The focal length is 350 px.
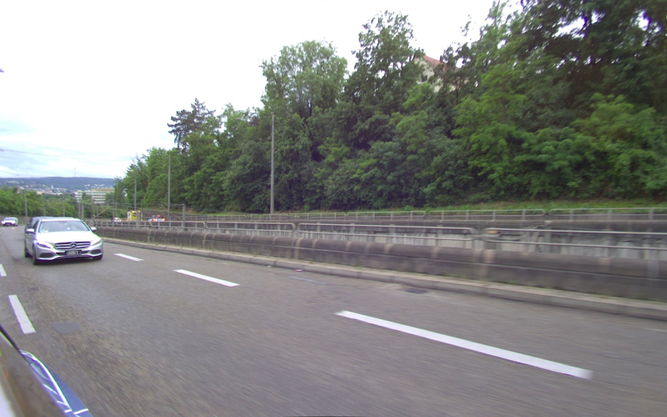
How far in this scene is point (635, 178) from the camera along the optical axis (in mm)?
20107

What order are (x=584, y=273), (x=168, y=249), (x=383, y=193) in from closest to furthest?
(x=584, y=273), (x=168, y=249), (x=383, y=193)

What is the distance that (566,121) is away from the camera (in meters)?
26.0

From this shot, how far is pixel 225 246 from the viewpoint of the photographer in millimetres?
12472

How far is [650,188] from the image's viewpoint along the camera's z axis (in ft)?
63.6

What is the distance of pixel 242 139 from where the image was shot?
2125 inches

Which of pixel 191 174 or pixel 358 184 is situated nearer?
pixel 358 184

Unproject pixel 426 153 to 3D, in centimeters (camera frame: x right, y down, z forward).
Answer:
(843, -446, 2966)

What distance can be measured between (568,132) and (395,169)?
12123mm

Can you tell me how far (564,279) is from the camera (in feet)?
19.6

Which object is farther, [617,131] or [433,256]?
[617,131]

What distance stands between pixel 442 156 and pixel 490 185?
4.47m

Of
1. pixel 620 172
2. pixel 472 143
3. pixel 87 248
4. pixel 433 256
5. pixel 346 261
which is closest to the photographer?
pixel 433 256

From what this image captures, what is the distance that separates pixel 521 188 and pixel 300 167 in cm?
2102

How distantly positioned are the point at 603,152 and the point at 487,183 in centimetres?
684

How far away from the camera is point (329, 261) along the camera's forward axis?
9238mm

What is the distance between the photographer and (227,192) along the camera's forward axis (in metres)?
49.0

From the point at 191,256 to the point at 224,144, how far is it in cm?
5372

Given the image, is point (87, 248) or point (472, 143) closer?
point (87, 248)

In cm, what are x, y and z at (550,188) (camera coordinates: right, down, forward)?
(1429, -115, 2230)

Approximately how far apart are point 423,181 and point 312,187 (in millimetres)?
12263

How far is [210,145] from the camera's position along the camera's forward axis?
5738 cm

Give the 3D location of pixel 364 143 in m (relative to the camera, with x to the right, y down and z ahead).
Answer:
(4.33, -7.42, 41.62)
